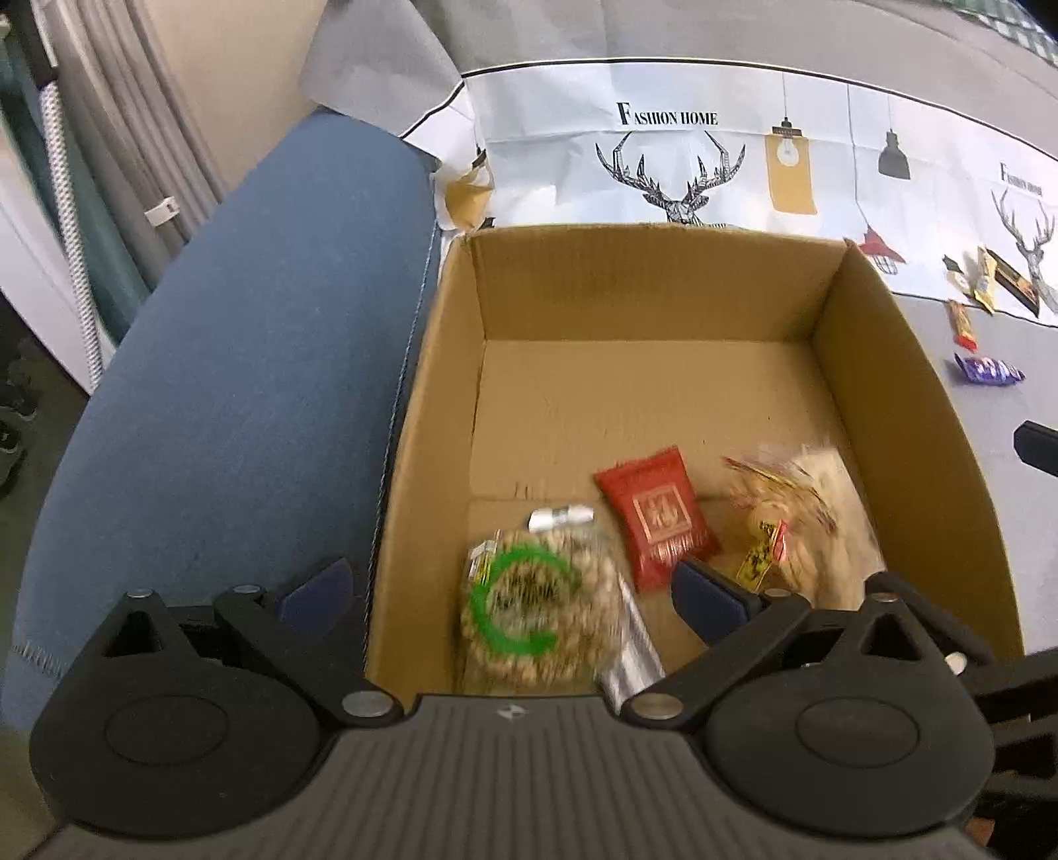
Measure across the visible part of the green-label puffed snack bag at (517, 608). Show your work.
Physical span ≈ 8.0 cm
Edges: (459, 610), (623, 607)
Span in the image = √((623 - 459)² + (610 - 607)²) = 164 px
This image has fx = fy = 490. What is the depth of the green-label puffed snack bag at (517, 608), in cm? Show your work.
Distance = focal length · physical span / span in the image = 490 · 8.0 / 164 = 23.9 cm
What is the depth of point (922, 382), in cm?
20.8
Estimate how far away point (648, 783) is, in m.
0.044
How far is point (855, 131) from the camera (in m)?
0.414
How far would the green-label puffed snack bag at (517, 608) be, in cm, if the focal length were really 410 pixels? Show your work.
Distance = focal length · physical span / span in the image = 410 · 8.0 / 164 = 20.0 cm
